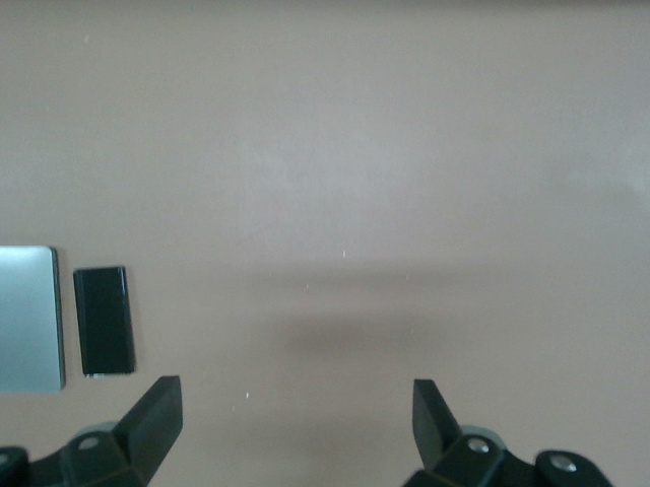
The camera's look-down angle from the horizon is 86 deg.
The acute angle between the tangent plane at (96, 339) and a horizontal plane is 1 deg.
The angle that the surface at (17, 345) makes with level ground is 0 deg.
